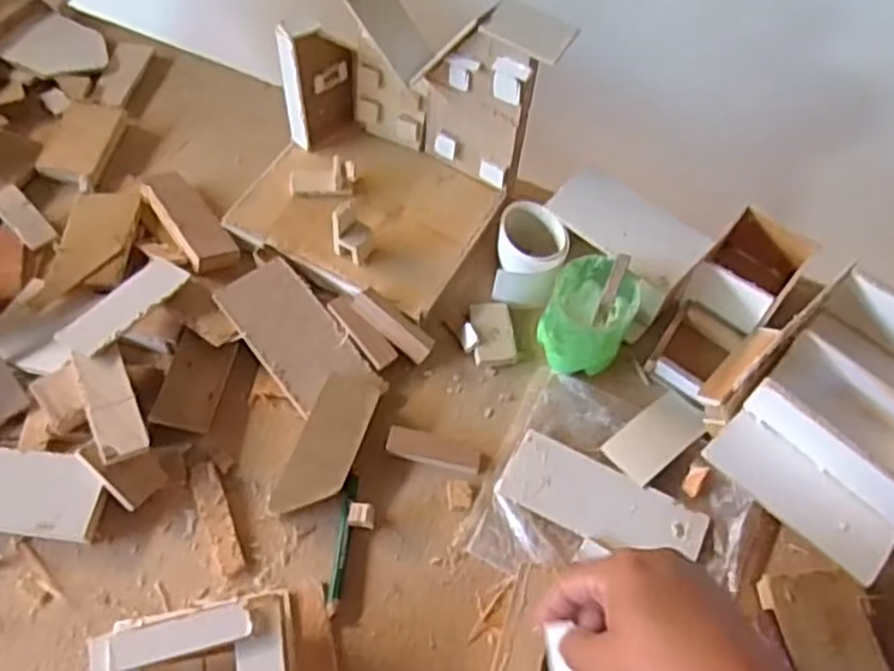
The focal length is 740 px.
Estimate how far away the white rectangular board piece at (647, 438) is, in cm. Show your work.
Opposite edges: (618, 469), (693, 405)
Real size ≈ 6.8 cm
Size in pixels = √((693 - 618)² + (469 - 405)²) = 99 px
Depth = focal length · real size / size in pixels = 740 · 6.8 / 99 = 50.8 cm
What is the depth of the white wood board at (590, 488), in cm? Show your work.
Opposite edges: (508, 460), (699, 555)
Real size ≈ 13.9 cm
Size in pixels = √((699 - 508)² + (555 - 460)²) = 213 px
Depth = focal length · real size / size in pixels = 740 · 13.9 / 213 = 48.3 cm
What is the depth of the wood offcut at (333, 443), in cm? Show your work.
Opposite edges: (358, 371), (287, 513)
Real size ≈ 10.3 cm
Size in pixels = √((358 - 287)² + (513 - 371)²) = 159 px
Depth = focal length · real size / size in pixels = 740 · 10.3 / 159 = 47.9 cm
